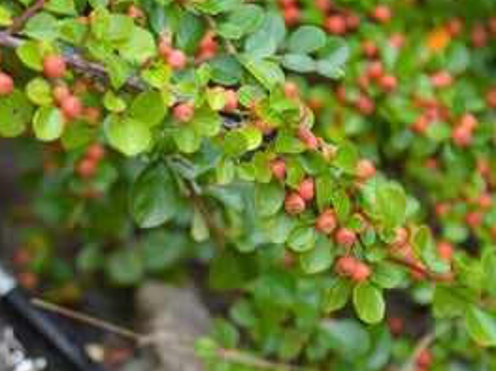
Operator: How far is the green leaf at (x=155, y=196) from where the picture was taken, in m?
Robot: 0.596 m
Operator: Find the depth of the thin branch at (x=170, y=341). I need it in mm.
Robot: 678 mm
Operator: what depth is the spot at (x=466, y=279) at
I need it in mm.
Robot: 575 mm
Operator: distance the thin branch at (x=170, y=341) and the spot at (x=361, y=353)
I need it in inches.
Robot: 2.9 in
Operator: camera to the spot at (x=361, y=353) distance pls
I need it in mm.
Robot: 643 mm
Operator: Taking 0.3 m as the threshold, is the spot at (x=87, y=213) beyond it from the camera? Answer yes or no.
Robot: Yes
